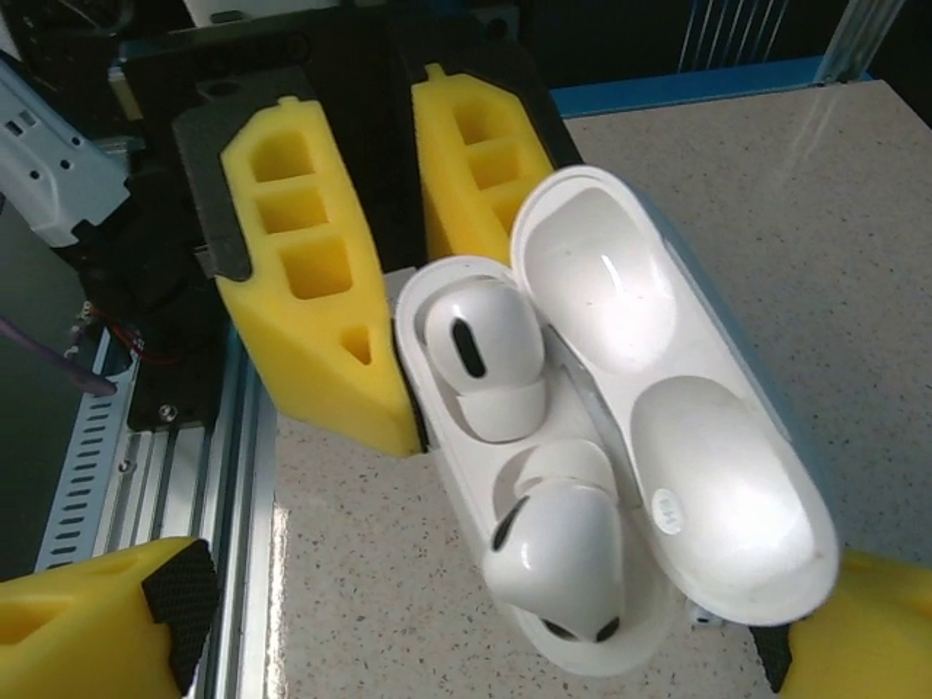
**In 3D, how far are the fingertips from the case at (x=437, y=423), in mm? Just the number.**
30

